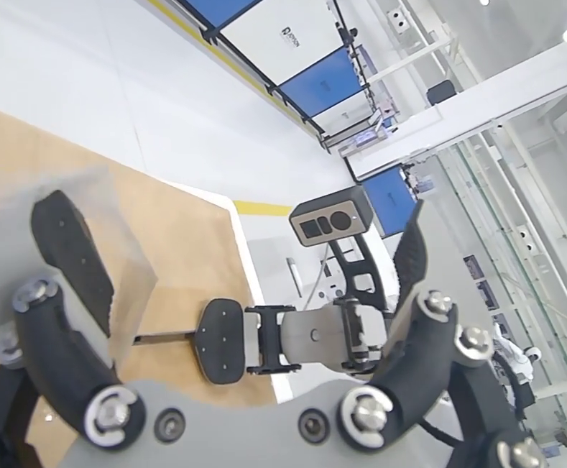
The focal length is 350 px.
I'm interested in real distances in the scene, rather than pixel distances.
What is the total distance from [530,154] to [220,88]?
221.60 inches

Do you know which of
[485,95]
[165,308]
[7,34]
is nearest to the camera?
[165,308]

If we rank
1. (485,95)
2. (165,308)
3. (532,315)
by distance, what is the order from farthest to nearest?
(532,315)
(485,95)
(165,308)

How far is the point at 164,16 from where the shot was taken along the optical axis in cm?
215.8

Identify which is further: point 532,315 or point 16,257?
point 532,315

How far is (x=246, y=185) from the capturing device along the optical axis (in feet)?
8.050

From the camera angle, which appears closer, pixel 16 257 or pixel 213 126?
pixel 16 257

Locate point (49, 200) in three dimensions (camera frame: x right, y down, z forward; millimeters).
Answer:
(-61, -8, 82)

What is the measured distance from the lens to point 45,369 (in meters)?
0.064

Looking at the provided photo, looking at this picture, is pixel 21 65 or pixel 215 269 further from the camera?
pixel 21 65

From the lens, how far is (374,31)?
549.1 cm

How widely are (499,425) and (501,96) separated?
6.012 m

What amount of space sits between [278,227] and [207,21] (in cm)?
182.1

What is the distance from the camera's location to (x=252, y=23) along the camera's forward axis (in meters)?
2.795

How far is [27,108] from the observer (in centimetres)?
99.7

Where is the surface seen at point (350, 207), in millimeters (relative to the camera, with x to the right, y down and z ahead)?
(54, -22, 286)

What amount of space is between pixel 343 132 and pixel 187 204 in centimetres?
567.2

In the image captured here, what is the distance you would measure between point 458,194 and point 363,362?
709.2 centimetres

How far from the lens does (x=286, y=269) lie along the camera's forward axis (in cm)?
255.6

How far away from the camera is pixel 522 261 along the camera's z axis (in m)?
6.336

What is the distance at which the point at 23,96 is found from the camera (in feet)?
3.266

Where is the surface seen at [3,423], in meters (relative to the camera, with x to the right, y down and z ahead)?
(-0.059, 0.041, 0.069)

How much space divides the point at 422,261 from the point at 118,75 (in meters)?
1.810
